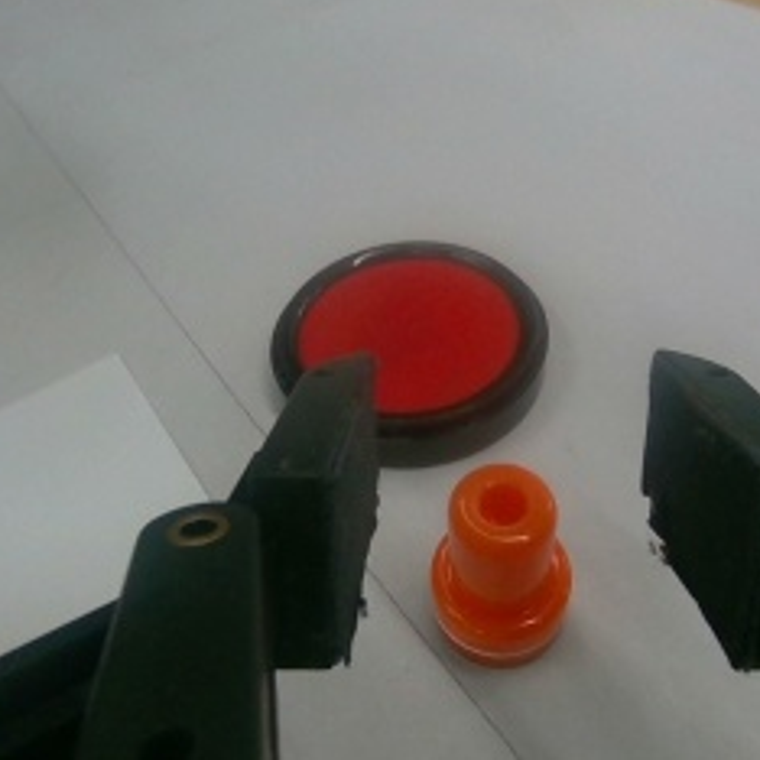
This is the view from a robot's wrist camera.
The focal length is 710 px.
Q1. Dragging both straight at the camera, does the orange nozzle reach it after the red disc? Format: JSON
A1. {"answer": "no"}

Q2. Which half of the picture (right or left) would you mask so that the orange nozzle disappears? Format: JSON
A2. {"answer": "right"}

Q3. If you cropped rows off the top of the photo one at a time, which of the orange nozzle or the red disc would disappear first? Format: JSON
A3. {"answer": "the red disc"}

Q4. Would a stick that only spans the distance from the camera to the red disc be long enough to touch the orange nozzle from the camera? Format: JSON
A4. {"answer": "yes"}

